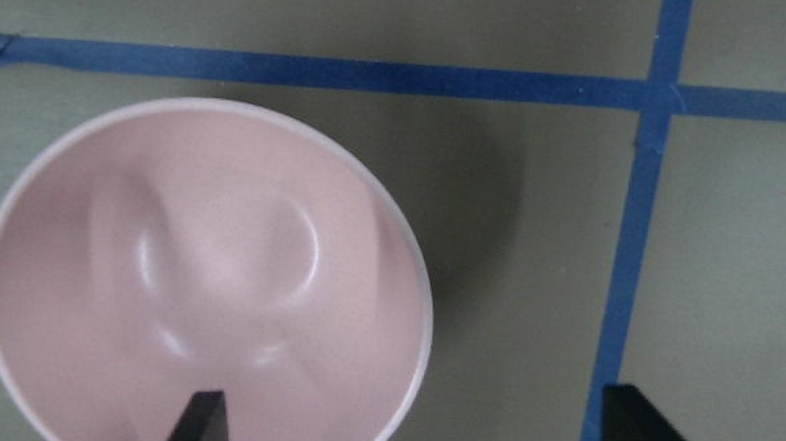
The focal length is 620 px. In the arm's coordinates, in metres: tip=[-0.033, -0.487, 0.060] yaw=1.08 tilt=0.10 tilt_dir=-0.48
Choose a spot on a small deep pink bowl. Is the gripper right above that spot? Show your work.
Small deep pink bowl: pixel (190, 245)
Where the gripper would land: (407, 376)
Error right in the image ≈ -0.074 m
Error up in the image ≈ 0.024 m
Image right, in the arm's axes = (cos(yaw), sin(yaw)) = (cos(1.08), sin(1.08)) = (0.471, 0.882)
Image up, in the arm's axes = (-sin(yaw), cos(yaw)) = (-0.882, 0.471)
Move = error right * image right + error up * image up = -0.074 * (0.471, 0.882) + 0.024 * (-0.882, 0.471) = (-0.056, -0.054) m
New position = tip + move = (-0.033, -0.487) + (-0.056, -0.054) = (-0.089, -0.541) m
Length of the move = sqrt((-0.056)^2 + (-0.054)^2) = 0.078 m
Lined up (within 0.02 m)? 0.078 >= 0.02, so no
